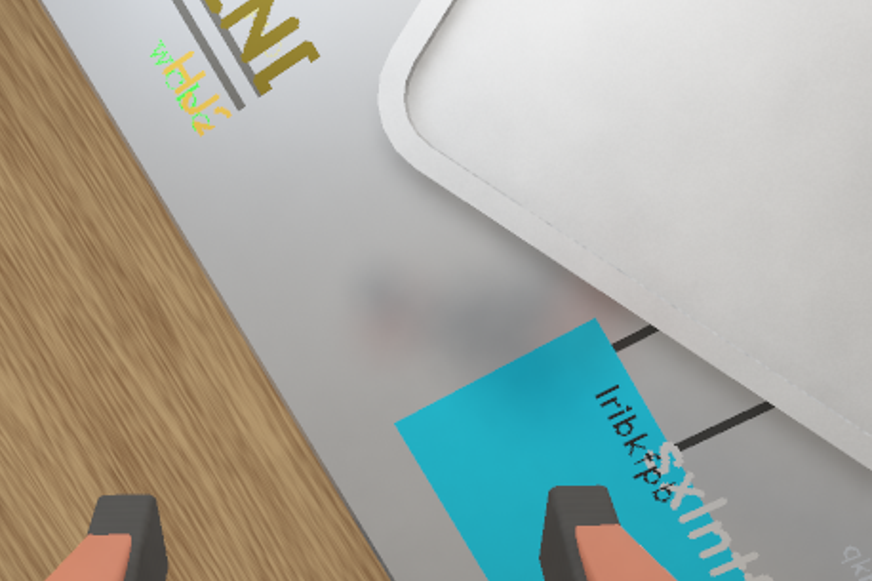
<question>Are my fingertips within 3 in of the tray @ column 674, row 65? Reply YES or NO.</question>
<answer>NO.</answer>
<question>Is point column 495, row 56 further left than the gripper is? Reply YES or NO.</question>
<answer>NO.</answer>
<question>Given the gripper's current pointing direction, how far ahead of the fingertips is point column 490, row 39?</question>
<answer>0.131 m.</answer>
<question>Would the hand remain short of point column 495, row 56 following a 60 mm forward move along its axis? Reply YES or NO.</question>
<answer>YES.</answer>
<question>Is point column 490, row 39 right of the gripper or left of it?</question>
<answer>Right.</answer>
